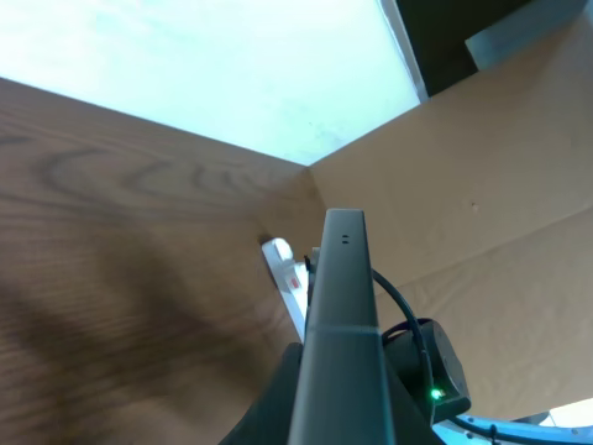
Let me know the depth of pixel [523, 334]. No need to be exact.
92 centimeters.
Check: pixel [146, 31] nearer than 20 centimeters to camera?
No.
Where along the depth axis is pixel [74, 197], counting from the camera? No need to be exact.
43 centimeters.
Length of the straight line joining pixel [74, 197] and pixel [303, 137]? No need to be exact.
57 centimeters.
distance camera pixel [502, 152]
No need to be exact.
92 centimeters.
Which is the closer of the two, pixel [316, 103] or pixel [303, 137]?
Pixel [316, 103].
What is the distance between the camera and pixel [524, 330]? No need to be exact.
92 centimeters.
